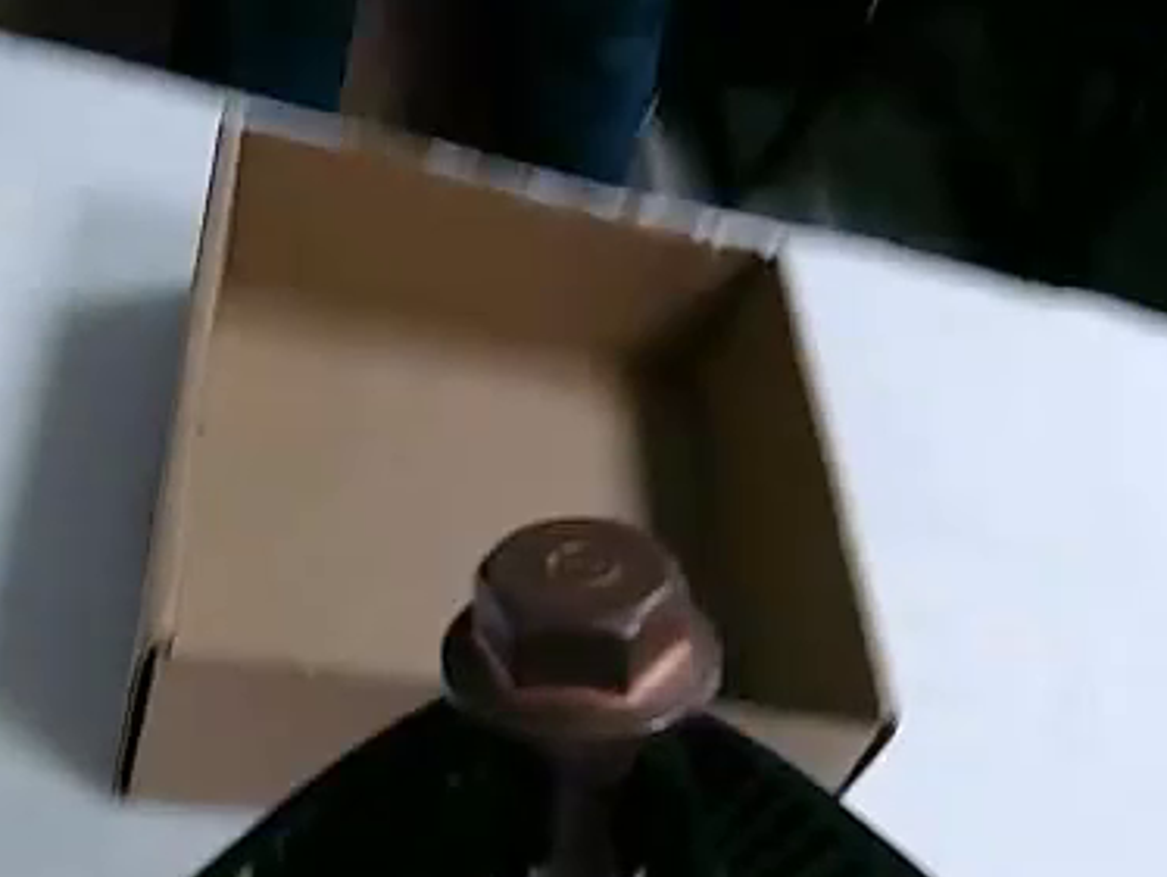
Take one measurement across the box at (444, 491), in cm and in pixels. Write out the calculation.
Physical size ~ 15.8 cm
Endpoints: (169, 451), (851, 551)
Size in pixels = sqrt((851 - 169)**2 + (551 - 451)**2) = 689 px
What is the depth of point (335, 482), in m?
0.377
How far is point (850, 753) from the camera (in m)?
0.311
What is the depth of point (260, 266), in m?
0.409
